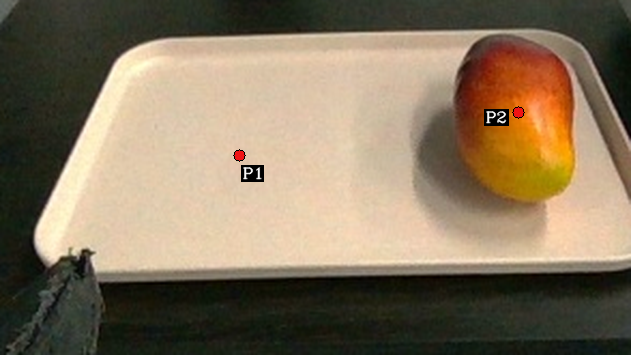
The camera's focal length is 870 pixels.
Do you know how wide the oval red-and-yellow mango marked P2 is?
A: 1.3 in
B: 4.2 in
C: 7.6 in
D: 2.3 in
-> D
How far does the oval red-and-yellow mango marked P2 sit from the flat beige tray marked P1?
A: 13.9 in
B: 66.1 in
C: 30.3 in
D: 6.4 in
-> D
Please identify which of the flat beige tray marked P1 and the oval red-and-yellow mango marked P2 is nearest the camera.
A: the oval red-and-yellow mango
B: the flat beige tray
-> A
